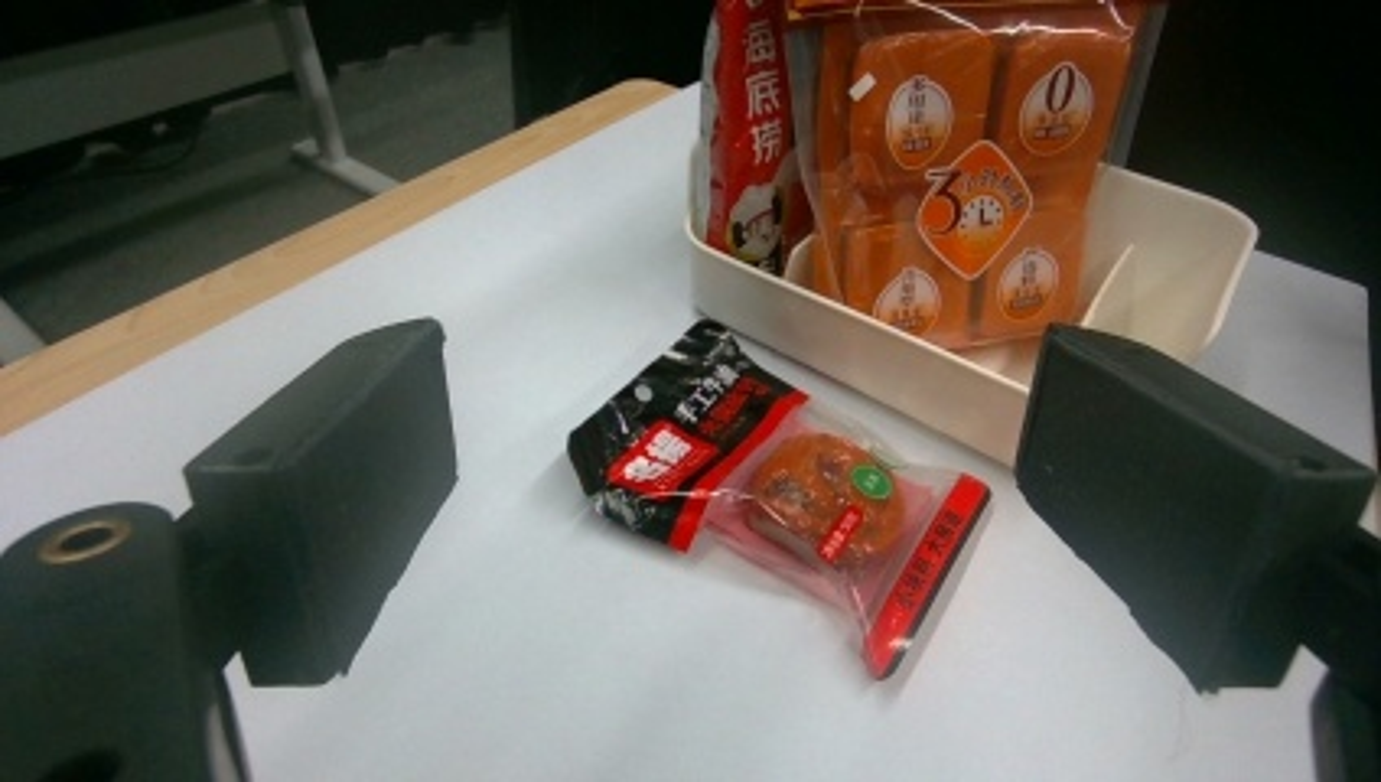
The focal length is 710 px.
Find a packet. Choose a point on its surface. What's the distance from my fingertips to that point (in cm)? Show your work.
Where the fingertips would meet: pixel (721, 360), depth ≈ 10.8 cm
Packet: pixel (711, 454), depth ≈ 29.6 cm
Forward = object depth − fingertip depth = 29.6 − 10.8 = 18.8 cm
Right of the fingertips ≈ 0.4 cm
Down from the fingertips ≈ 3.1 cm
Straight-line distance = √(forward² + right² + down²) = √(18.8² + 0.4² + 3.1²) = 19.1 cm
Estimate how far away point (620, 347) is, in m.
0.365
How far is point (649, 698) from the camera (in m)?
0.236
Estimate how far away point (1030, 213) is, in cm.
32.6
